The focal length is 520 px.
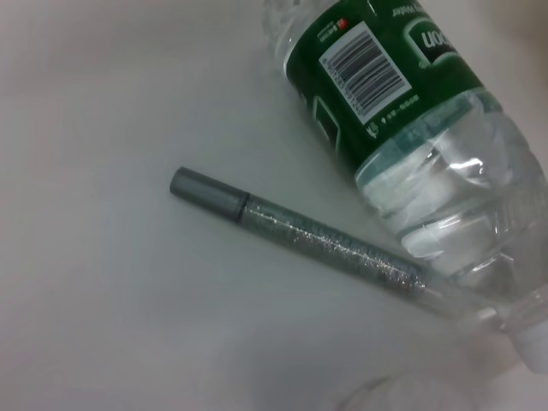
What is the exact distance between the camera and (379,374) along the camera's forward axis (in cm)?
20.5

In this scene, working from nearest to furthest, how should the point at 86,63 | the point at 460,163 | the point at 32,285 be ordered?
the point at 460,163 → the point at 32,285 → the point at 86,63

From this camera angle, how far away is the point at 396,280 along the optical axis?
0.694 ft

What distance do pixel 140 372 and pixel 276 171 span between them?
99 mm

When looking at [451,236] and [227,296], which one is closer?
[451,236]

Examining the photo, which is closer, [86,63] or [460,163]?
[460,163]

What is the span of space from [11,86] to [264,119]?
0.114 meters

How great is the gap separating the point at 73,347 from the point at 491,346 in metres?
0.165

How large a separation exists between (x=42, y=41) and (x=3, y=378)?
0.149m

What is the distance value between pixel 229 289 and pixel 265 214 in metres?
0.034

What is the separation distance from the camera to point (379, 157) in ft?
0.606

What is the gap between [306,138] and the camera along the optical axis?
0.235 meters

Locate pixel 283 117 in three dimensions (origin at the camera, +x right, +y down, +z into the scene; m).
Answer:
(0.002, -0.041, 0.238)

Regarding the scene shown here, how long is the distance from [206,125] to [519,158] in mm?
130

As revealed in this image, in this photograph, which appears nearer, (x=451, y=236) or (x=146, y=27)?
(x=451, y=236)

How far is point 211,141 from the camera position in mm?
233

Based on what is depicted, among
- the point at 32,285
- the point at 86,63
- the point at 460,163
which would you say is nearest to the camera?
the point at 460,163

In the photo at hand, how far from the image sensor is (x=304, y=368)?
204 millimetres

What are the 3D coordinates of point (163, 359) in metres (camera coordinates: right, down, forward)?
(-0.045, 0.059, 0.203)

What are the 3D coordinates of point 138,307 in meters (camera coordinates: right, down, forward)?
(-0.057, 0.040, 0.208)

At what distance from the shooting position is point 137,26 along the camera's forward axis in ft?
0.816

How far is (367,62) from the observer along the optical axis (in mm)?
183

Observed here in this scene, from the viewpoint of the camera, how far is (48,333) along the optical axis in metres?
0.204
